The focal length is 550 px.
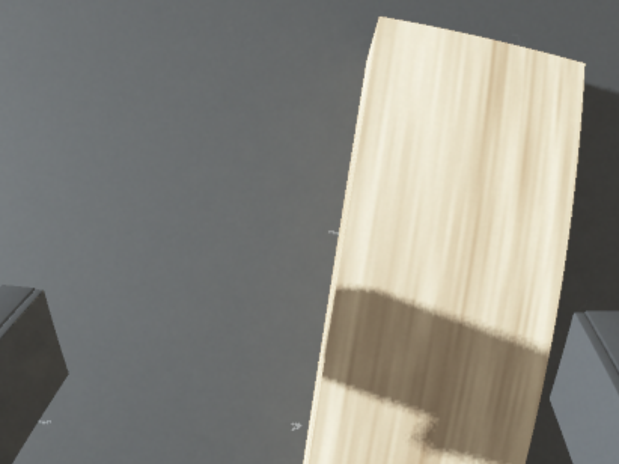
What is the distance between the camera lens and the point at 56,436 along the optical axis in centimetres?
16.8

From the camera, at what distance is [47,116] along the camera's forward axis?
0.169m

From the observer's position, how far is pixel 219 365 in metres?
0.167

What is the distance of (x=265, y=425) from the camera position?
6.56 inches

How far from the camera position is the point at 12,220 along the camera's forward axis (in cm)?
16.9

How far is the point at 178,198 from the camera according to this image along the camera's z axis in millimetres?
168

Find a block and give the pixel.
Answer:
[439, 305]

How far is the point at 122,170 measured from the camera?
0.168m

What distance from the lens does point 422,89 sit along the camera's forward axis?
13.1 centimetres
